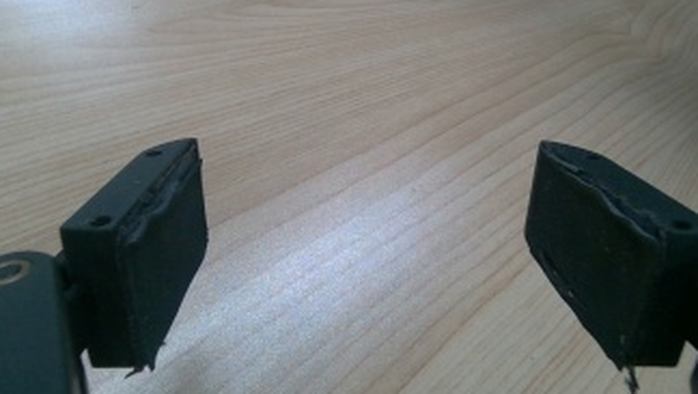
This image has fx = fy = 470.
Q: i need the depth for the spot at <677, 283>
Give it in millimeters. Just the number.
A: 72
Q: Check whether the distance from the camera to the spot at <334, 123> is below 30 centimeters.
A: yep
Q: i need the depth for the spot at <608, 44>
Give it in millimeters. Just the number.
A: 299
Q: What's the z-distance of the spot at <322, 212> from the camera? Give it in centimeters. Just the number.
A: 17.0
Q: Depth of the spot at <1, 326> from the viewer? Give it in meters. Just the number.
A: 0.057
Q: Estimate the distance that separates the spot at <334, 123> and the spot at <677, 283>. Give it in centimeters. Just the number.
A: 14.4
